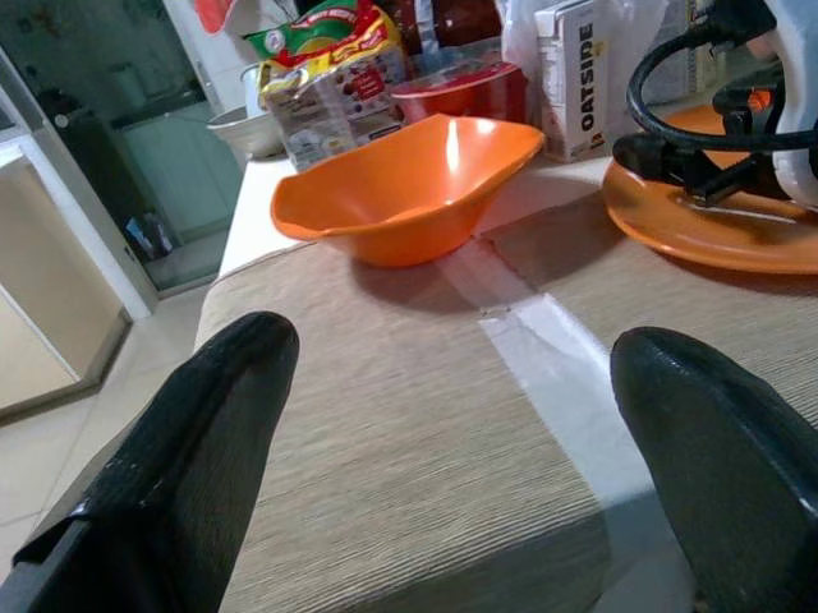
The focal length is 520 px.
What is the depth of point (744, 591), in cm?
6.7
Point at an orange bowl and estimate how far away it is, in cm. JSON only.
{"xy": [405, 185], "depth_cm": 43.9}
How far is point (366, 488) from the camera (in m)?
0.213
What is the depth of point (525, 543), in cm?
18.0
